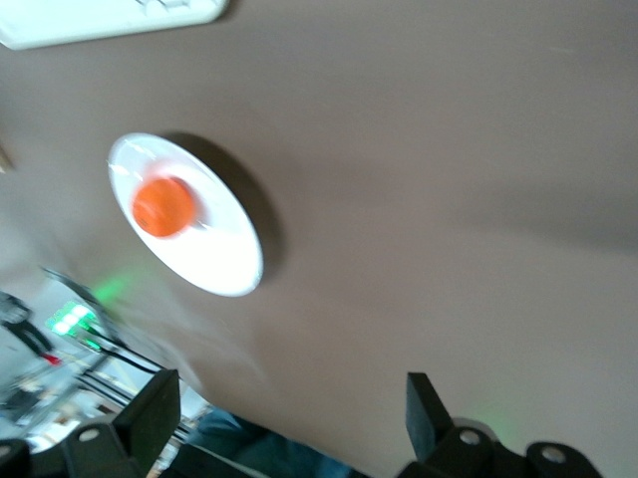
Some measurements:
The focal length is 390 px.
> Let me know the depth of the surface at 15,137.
61.0 centimeters.
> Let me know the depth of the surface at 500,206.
29.0 centimeters.
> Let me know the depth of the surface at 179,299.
66.3 centimeters.
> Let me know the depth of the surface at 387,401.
53.5 centimeters.
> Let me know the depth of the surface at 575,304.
30.6 centimeters.
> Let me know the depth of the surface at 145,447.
12.0 centimeters.
